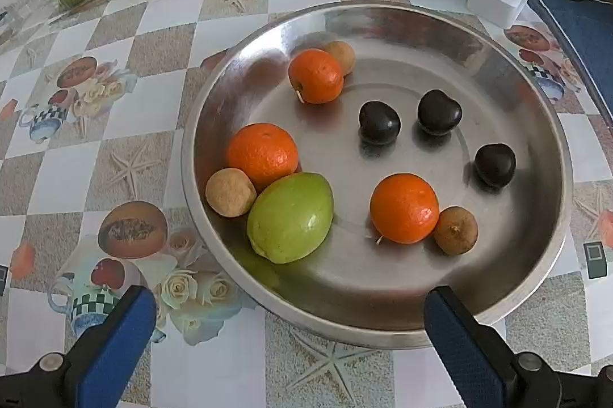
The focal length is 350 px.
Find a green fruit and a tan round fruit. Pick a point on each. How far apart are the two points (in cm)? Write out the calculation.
Green fruit: at (290, 216), depth ≈ 16.1 cm
Tan round fruit: at (230, 194), depth ≈ 16.8 cm
Difference in the image plane ≈ 3.1 cm
Depth difference = 16.8 - 16.1 = 0.7 cm
Total distance = sqrt(difference in the image plane^2 + depth difference^2) = sqrt(3.1^2 + 0.7^2) = 3.2 cm
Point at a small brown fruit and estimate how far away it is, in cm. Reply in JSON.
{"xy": [340, 50], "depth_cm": 22.1}
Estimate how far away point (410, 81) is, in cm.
23.0
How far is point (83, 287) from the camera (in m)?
0.19
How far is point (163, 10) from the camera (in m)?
0.30
